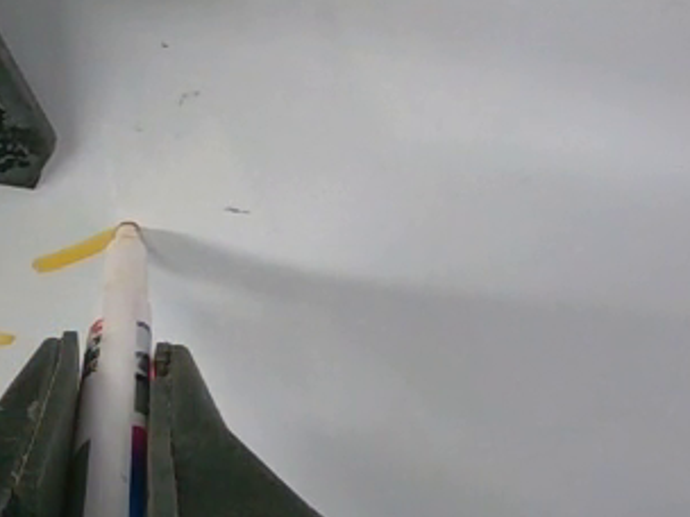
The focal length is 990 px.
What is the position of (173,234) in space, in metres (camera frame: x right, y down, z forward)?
(-0.033, -0.005, 0.185)

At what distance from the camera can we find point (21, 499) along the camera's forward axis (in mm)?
80

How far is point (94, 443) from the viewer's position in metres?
0.100

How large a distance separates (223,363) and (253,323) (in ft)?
0.037

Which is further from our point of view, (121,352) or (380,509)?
(380,509)

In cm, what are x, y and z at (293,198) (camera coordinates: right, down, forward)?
(-1.0, -1.1, 18.7)

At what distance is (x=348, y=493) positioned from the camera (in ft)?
0.734

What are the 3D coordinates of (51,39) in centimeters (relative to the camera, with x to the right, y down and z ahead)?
(-5.0, -3.7, 16.2)

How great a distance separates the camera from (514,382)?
218 millimetres

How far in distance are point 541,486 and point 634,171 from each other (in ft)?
0.253

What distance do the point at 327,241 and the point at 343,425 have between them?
0.045 metres

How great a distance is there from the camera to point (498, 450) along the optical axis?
0.227 metres

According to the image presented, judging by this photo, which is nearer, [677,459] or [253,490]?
[253,490]

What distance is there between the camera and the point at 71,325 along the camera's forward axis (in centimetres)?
19.0

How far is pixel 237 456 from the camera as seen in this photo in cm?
9.4

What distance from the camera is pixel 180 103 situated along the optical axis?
0.173 metres

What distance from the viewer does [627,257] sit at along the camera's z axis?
20.8 cm

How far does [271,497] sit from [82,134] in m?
0.104

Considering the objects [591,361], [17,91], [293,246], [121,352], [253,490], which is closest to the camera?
[253,490]

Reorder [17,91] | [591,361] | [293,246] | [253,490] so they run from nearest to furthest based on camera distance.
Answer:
[253,490], [17,91], [293,246], [591,361]

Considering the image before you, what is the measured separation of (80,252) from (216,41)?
0.158 ft

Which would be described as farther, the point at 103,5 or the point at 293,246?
the point at 293,246

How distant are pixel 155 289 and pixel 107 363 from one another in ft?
0.228
